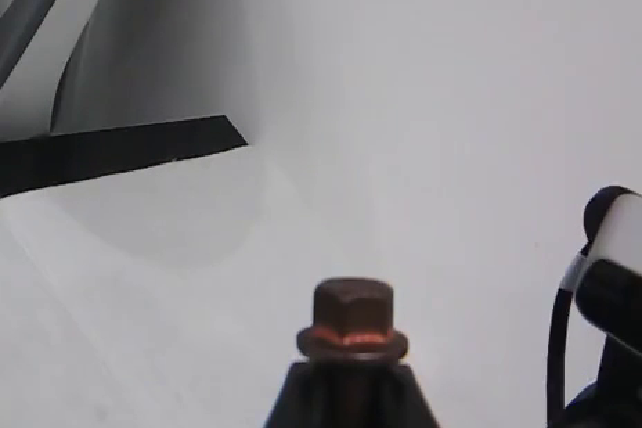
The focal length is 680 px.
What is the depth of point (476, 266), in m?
0.603
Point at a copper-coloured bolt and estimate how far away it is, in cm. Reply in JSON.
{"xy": [350, 331], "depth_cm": 10.7}
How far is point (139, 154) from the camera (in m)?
0.644
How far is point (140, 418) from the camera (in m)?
0.436
